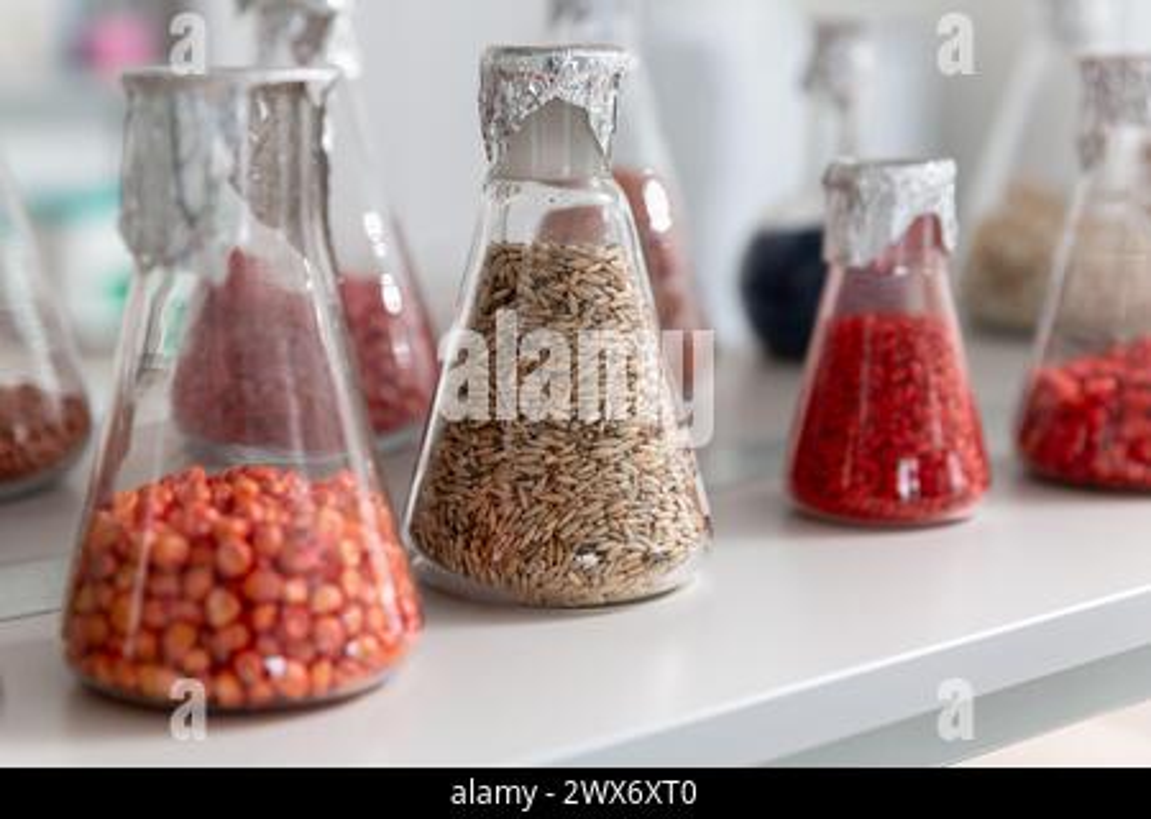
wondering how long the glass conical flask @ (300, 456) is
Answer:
~15.1 cm
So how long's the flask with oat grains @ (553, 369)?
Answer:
~14.5 cm
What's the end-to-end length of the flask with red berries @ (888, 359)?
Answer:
~10.6 cm
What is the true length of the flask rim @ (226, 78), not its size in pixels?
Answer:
~5.0 cm
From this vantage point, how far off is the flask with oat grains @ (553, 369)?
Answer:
~68.3 cm
